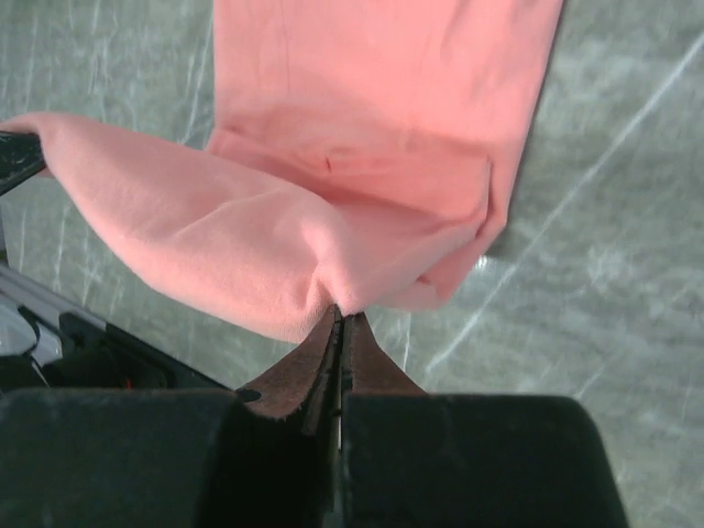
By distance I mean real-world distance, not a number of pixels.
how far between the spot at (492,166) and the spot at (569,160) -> ~4.1 centimeters
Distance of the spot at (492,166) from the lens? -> I'd estimate 24.9 centimeters.
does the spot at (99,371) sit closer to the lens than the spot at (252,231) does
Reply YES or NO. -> NO
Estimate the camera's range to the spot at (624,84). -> Roughly 21.6 centimeters from the viewpoint.
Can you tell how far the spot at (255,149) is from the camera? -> 31.7 centimeters.
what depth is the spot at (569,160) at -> Around 23.6 centimeters.
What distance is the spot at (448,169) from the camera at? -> 25.6 centimeters or so.
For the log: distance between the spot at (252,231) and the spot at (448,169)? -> Around 13.2 centimeters, point to point.
